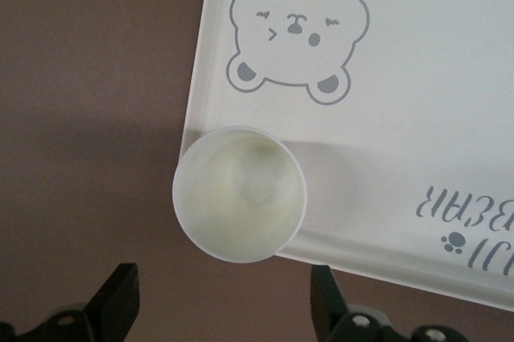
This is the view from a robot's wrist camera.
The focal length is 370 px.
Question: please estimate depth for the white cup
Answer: 291 mm

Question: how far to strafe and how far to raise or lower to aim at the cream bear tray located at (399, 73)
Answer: right: 118 mm, up: 107 mm

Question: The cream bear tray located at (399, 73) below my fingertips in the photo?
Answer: no

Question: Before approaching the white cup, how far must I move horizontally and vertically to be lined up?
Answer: right: 4 mm, up: 19 mm

